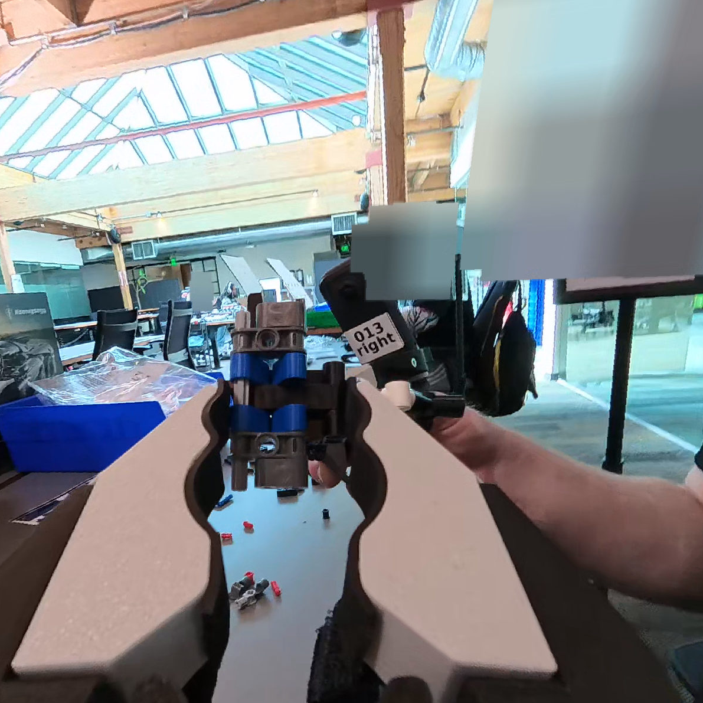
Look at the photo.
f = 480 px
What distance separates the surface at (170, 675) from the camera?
I'd say 5.9 centimetres.
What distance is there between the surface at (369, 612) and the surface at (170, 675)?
The distance is about 3.1 centimetres.
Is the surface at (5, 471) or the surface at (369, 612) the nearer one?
Should be the surface at (369, 612).
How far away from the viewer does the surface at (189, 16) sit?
It's 401.4 centimetres away.
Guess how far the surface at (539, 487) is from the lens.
That's 35.3 centimetres.
